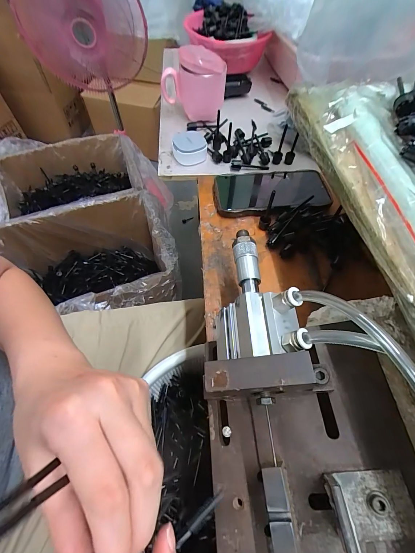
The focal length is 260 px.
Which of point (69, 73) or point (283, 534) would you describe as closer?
point (283, 534)

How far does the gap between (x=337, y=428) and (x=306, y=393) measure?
3.1 centimetres

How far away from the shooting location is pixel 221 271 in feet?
1.072

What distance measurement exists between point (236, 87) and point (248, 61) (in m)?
0.061

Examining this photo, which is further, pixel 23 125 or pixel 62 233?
pixel 23 125

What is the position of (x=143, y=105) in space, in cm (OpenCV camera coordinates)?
(-32.6, -87.5, 131.9)

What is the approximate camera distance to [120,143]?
0.923 m

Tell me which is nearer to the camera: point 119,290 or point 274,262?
point 274,262

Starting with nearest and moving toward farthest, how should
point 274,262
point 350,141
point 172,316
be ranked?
point 350,141 < point 274,262 < point 172,316

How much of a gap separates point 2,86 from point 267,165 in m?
1.629

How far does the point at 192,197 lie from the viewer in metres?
1.393

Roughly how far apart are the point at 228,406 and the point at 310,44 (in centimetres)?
43.7

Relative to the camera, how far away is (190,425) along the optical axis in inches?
15.84

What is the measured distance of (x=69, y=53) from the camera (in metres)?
0.802

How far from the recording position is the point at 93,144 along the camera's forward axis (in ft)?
3.015

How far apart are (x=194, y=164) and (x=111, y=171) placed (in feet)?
2.324

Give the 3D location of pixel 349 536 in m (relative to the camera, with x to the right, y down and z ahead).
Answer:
(0.074, 0.136, 0.135)

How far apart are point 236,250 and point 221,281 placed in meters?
0.069

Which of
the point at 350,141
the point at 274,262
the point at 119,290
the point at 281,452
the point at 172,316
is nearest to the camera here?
the point at 281,452

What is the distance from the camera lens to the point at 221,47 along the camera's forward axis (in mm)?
502

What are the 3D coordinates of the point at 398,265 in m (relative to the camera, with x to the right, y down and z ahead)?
(0.122, -0.007, 0.164)

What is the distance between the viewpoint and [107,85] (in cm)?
84.9

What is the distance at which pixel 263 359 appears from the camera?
0.171 meters
